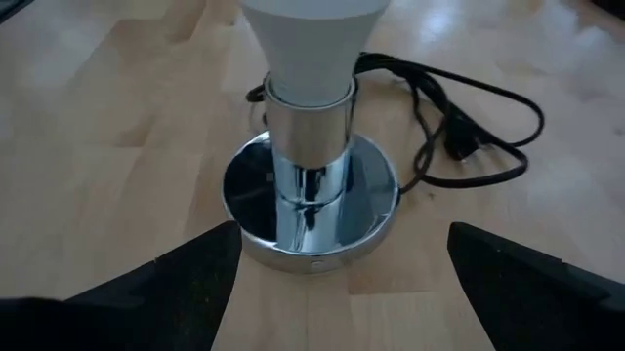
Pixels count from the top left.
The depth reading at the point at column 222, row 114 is 249 millimeters.
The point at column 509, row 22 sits 404 millimeters from the camera.
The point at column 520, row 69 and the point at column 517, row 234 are 220 millimeters apart.
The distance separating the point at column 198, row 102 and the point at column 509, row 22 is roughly 397 millimeters.
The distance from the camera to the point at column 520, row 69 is 318 millimeters.
